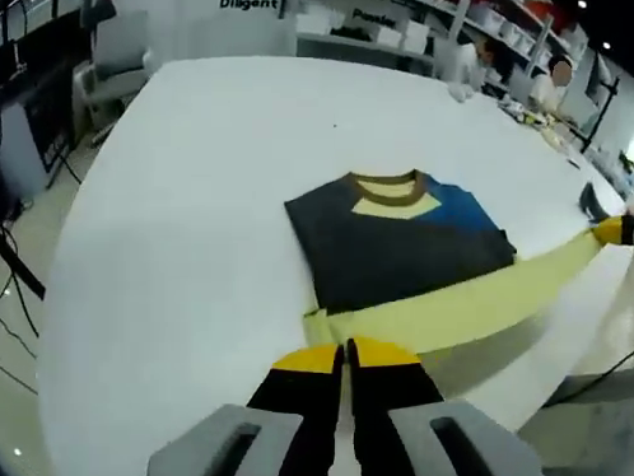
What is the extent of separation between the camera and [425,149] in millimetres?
524

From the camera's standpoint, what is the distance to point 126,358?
19.6cm

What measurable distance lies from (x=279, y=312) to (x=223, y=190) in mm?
191

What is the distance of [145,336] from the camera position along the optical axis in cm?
21.6

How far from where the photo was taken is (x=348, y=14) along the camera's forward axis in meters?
1.961

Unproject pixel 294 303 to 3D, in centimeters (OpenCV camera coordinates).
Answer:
(-2.3, 6.6, 26.9)

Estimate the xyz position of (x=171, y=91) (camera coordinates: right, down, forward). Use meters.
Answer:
(-0.395, -0.374, 0.559)

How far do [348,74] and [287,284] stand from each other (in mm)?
816

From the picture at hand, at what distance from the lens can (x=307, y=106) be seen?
56.3 cm

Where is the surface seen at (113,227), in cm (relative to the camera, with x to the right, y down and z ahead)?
(-27.1, -0.9, 28.4)

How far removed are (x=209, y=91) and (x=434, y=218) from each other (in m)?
0.596

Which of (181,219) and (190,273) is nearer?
(190,273)

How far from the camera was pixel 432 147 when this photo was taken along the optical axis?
1.766 ft

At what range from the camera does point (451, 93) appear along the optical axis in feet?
3.017

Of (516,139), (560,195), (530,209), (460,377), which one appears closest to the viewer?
(460,377)

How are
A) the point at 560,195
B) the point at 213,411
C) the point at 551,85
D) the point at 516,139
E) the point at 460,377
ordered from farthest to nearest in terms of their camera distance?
the point at 551,85 → the point at 516,139 → the point at 560,195 → the point at 460,377 → the point at 213,411

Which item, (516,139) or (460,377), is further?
(516,139)

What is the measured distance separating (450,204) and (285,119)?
0.356 metres

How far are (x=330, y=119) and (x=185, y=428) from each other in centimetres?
57.6

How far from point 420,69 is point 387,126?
257.2 centimetres

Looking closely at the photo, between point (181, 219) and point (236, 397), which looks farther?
point (181, 219)

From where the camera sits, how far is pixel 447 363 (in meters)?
0.240

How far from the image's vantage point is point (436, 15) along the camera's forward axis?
2.032m
